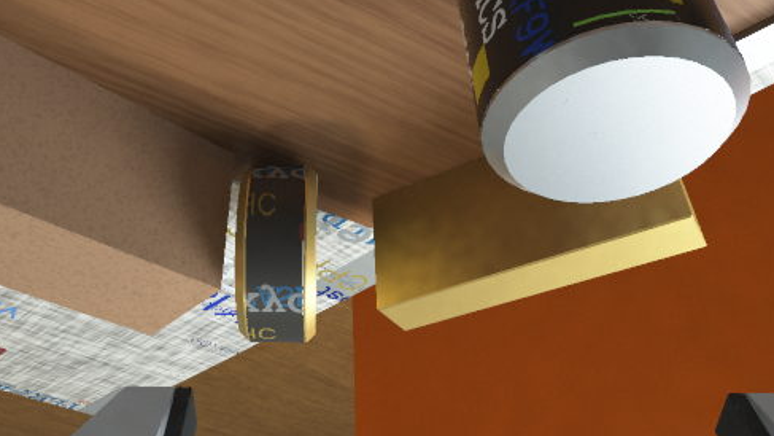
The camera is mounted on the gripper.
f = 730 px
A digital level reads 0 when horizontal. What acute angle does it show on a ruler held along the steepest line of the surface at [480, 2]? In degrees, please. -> 90 deg.
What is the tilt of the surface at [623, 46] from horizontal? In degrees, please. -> 45 deg.
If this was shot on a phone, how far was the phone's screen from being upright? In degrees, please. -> 35 deg.
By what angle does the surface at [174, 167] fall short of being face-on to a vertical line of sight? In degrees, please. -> 90 deg.
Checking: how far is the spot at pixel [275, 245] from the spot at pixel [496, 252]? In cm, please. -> 10.0cm.
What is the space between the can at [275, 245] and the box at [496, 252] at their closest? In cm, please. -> 3.0cm.
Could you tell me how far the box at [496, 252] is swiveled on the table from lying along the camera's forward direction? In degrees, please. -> 62 deg.
